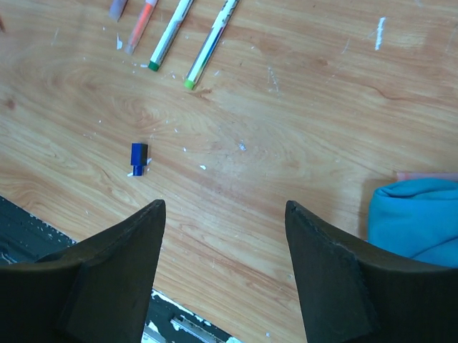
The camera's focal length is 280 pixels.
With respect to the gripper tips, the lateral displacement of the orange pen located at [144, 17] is 0.078 m left.
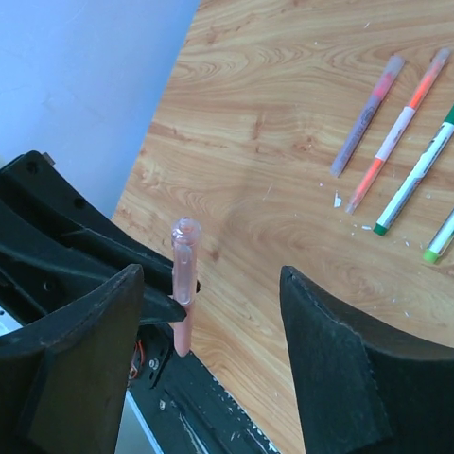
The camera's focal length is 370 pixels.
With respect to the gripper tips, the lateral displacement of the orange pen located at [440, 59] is 0.194 m right.
